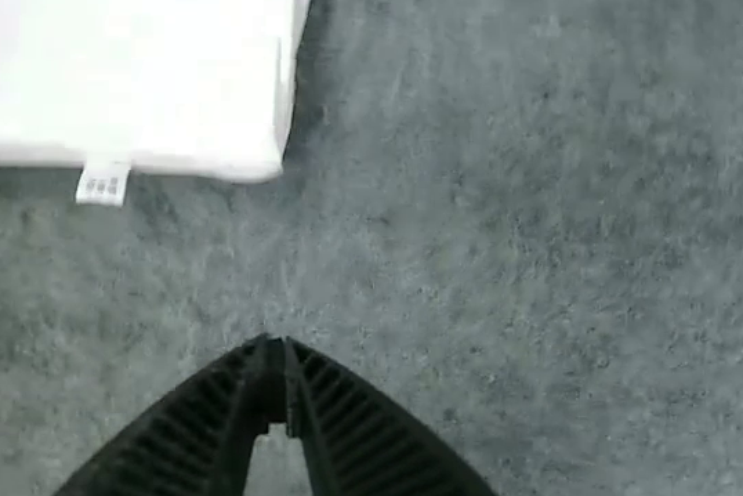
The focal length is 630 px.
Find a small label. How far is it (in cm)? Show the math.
Location: (100, 184)
Opposite edges: (79, 181), (125, 184)
Size in pixels = sqrt((125 - 79)**2 + (184 - 181)**2) = 46 px
True size ~ 1.6 cm
Distance from the camera = focal length * true size / size in pixels = 630 * 1.6 / 46 = 21.9 cm
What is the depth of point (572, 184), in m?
0.239
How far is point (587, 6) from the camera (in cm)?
22.7
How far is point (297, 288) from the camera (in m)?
0.233
